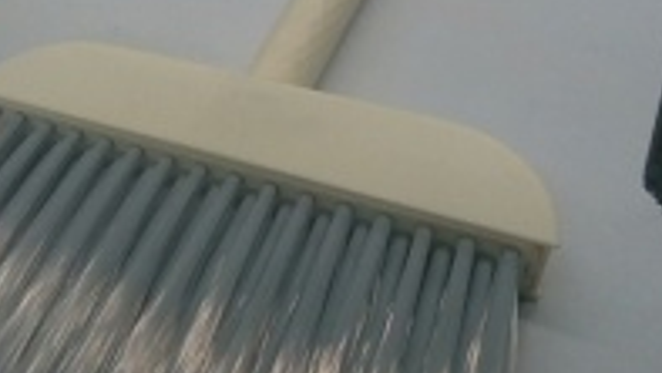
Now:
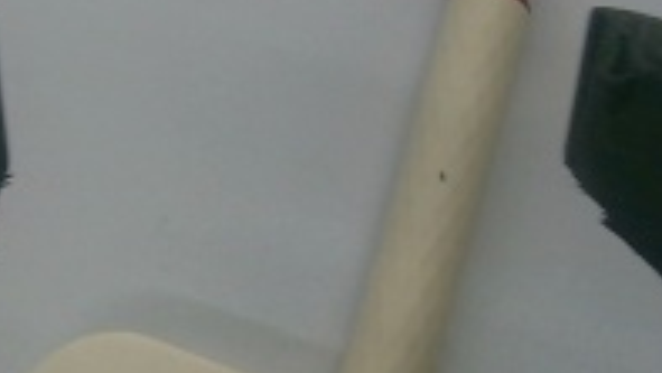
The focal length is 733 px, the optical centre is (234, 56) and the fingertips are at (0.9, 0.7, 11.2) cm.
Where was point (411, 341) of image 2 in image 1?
[298, 46]
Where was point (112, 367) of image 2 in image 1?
[69, 55]
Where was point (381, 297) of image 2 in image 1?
[281, 30]
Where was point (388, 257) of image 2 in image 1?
[288, 12]
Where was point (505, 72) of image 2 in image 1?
out of view
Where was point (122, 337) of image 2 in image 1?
[80, 44]
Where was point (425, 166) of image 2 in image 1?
out of view
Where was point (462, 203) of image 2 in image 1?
out of view
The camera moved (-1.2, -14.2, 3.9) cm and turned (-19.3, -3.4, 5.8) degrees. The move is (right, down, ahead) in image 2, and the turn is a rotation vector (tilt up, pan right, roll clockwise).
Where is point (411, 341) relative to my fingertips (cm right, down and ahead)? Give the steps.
Same point in image 1: (298, 46)
Lens distortion: small
With the camera's turn undone = (298, 46) rotated by (19.3, 3.4, -5.8) degrees = (334, -222)
Shift in y = -222 − 341 = -563 px
Pixels from centre = -222 − 56 = -278 px
Depth = (focal length × move down − pixels from centre × move ahead) / shift = (733 × (-14.2) − (-278) × 3.9) / (-563) = (-10408.6 − (-1084.2)) / (-563) = -9324.4 / (-563) = 16.6 cm
Right of the camera = (x − centre x) × depth / focal length = (411 − 234) × 16.6 / 733 = 4.0 cm
Down from the camera = (y − centre y) × depth / focal length = (341 − 56) × 16.6 / 733 = 6.5 cm
Offset = (right, down, depth) − fingertips = (4.0, 6.5, 16.6) − (0.9, 0.7, 11.2) = (3.1, 5.8, 5.4) cm
Would the fingertips close on that exact spot? no
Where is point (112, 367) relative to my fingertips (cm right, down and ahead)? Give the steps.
Same point in image 1: (69, 55)
Lens distortion: small
With the camera's turn undone = (69, 55) rotated by (19.3, 3.4, -5.8) degrees = (94, -184)
Shift in y = -184 − 367 = -551 px
Pixels from centre = -184 − 56 = -240 px
Depth = (focal length × move down − pixels from centre × move ahead) / shift = (733 × (-14.2) − (-240) × 3.9) / (-551) = (-10408.6 − (-936)) / (-551) = -9472.6 / (-551) = 17.2 cm
Right of the camera = (x − centre x) × depth / focal length = (112 − 234) × 17.2 / 733 = -2.9 cm
Down from the camera = (y − centre y) × depth / focal length = (367 − 56) × 17.2 / 733 = 7.3 cm
Offset = (right, down, depth) − fingertips = (-2.9, 7.3, 17.2) − (0.9, 0.7, 11.2) = (-3.8, 6.6, 6.0) cm
Would the fingertips close on that exact spot? no
